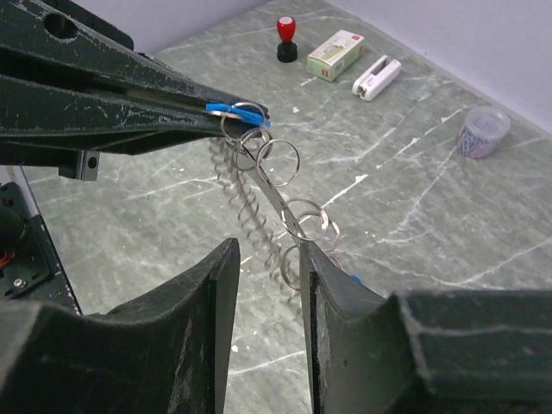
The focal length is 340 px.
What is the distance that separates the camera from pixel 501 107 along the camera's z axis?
57.9 cm

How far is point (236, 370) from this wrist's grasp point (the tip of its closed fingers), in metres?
0.30

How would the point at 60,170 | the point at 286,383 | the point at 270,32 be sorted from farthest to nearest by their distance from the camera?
the point at 270,32 → the point at 286,383 → the point at 60,170

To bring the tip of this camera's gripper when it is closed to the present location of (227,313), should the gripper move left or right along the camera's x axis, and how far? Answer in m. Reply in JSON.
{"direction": "left", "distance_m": 0.018}

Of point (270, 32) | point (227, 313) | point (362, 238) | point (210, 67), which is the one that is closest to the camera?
point (227, 313)

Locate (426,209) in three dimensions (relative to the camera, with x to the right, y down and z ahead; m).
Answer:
(0.206, 0.006, 0.483)

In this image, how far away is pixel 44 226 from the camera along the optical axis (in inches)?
19.69

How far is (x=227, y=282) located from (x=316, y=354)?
0.04m

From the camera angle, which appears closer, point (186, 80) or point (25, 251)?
point (186, 80)

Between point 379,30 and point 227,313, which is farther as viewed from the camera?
point 379,30

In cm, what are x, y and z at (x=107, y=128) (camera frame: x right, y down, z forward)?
(-6.5, -2.8, 12.5)

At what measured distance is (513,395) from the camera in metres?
0.03

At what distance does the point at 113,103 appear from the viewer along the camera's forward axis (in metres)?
0.12

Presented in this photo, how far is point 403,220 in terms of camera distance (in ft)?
1.56

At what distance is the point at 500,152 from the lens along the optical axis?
1.732 ft

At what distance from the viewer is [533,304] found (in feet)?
0.11

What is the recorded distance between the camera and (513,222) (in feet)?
1.52

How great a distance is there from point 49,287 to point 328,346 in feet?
1.62

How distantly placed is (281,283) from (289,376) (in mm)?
109

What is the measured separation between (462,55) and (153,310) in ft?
2.32

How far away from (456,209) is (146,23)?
67.3 centimetres

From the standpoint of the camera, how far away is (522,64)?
538mm

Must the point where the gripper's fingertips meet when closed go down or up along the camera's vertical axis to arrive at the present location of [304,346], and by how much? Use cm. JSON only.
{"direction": "down", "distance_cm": 14.9}

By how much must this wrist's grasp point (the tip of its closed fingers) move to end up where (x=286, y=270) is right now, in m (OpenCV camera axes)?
(0.009, 0.069, 0.293)

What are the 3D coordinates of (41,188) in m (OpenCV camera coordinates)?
(-0.387, -0.026, 0.540)

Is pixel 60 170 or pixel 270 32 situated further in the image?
pixel 270 32

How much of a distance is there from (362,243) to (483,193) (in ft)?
0.65
